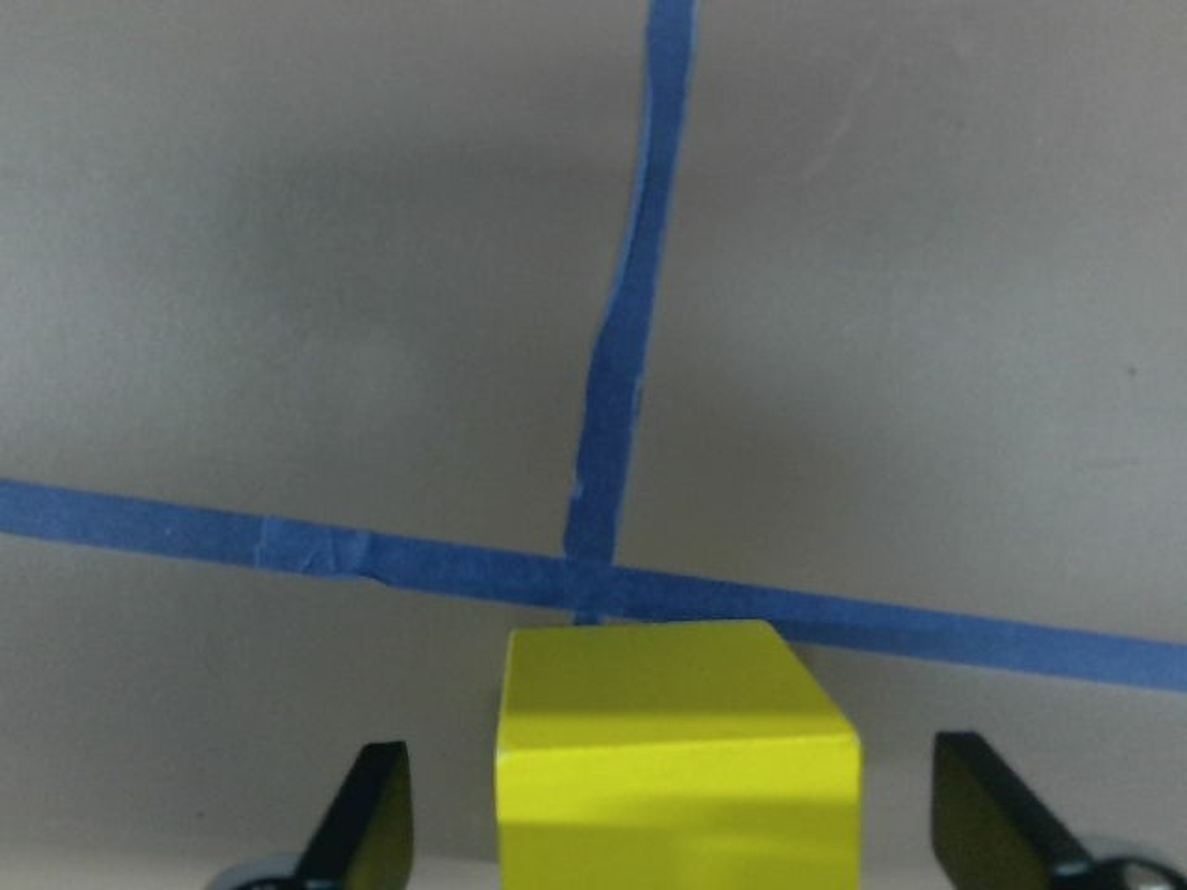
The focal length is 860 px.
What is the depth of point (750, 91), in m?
0.15
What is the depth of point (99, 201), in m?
0.15
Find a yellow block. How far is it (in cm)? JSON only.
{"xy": [677, 755], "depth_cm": 11.4}
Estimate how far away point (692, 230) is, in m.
0.16
